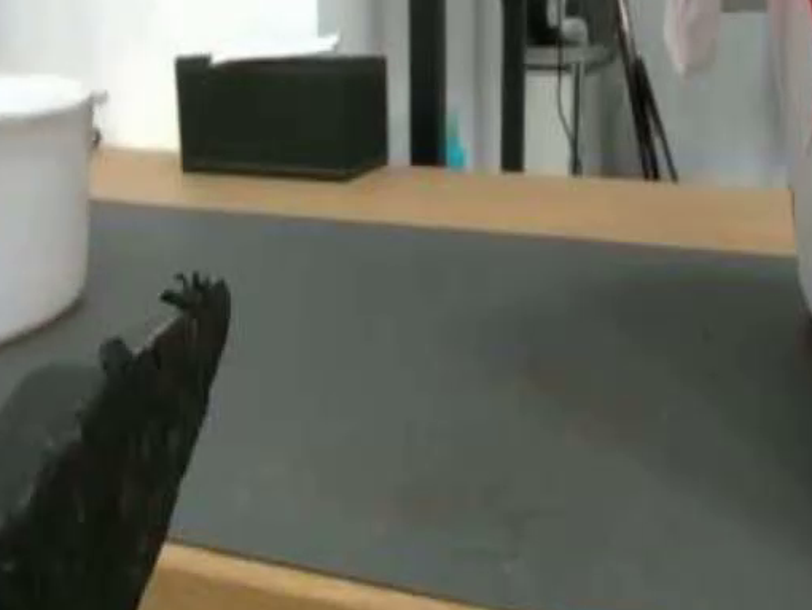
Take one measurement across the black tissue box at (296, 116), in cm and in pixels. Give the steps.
Real size ≈ 22.4 cm
Opposite edges: (179, 118), (386, 116)
Size in pixels = √((386 - 179)² + (118 - 116)²) = 207 px
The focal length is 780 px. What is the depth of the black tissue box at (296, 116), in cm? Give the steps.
Depth = focal length × real size / size in pixels = 780 × 22.4 / 207 = 84.4 cm
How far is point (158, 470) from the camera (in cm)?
10.0
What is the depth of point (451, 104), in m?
1.269
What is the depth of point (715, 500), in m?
0.306
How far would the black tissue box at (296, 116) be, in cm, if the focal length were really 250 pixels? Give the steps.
Depth = focal length × real size / size in pixels = 250 × 22.4 / 207 = 27.1 cm
